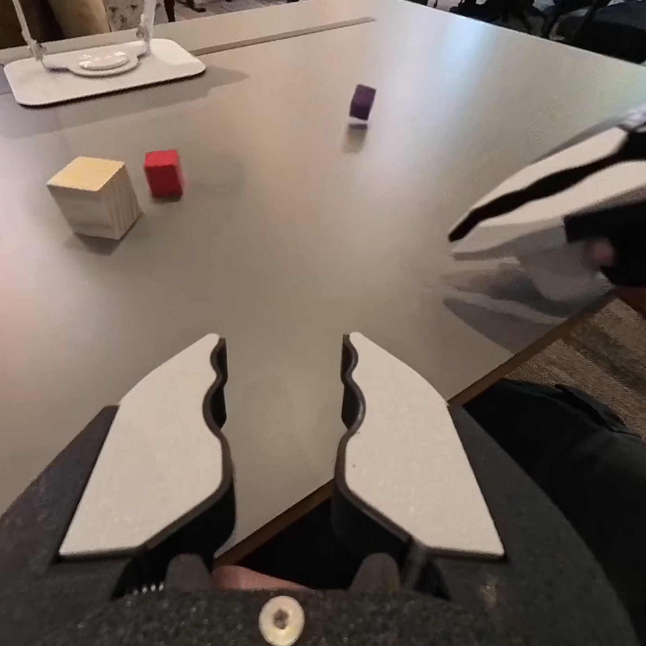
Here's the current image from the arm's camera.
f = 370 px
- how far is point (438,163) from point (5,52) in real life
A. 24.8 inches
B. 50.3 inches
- A. 24.8 inches
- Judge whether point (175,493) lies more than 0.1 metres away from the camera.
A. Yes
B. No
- B. No
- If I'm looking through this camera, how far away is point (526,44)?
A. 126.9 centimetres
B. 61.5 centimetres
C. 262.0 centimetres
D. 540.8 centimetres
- B. 61.5 centimetres
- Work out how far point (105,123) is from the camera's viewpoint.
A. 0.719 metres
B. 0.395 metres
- B. 0.395 metres
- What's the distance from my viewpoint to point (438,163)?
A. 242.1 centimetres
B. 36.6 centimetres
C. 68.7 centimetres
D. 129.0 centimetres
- B. 36.6 centimetres
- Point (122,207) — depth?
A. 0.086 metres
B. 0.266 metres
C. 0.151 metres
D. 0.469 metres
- B. 0.266 metres
